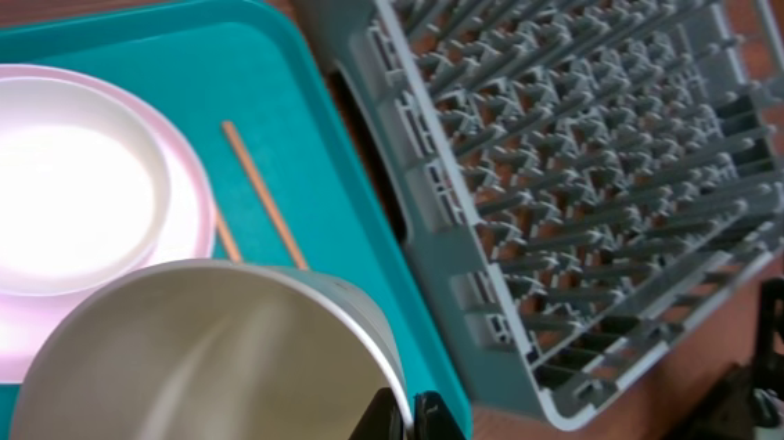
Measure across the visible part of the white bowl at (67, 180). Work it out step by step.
Physical span ≈ 13.0 cm
Opposite edges: (67, 82), (67, 292)
Apparent span = 292 - 82 = 210 px
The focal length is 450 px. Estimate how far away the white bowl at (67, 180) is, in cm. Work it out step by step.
Depth = focal length * physical span / apparent span = 450 * 13.0 / 210 = 27.9 cm
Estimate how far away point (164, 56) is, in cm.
31.6
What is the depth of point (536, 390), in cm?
30.6
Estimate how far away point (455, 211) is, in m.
0.31
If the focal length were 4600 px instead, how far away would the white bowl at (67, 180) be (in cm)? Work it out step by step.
Depth = focal length * physical span / apparent span = 4600 * 13.0 / 210 = 284.8 cm
